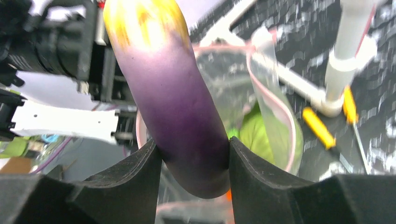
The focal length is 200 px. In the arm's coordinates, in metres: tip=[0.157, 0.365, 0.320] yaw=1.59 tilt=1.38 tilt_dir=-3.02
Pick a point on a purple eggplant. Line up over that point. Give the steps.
Purple eggplant: pixel (172, 102)
Where the gripper would land: (195, 139)
Offset right in the image ≈ 0.014 m (measured in the arm's xy plane; from this camera angle, the point appears left of the landing spot)
Offset up in the image ≈ 0.001 m
Image right, in the arm's axes = (cos(yaw), sin(yaw)) = (cos(1.59), sin(1.59)) = (-0.019, 1.000)
Image up, in the arm's axes = (-sin(yaw), cos(yaw)) = (-1.000, -0.019)
Move = offset right * image right + offset up * image up = 0.014 * (-0.019, 1.000) + 0.001 * (-1.000, -0.019) = (-0.001, 0.014) m
Goal = tip + move = (0.157, 0.365) + (-0.001, 0.014) = (0.156, 0.379) m
Length of the move = sqrt((-0.001)^2 + 0.014^2) = 0.014 m
Already lined up (within 0.02 m)? 0.014 < 0.02, so yes
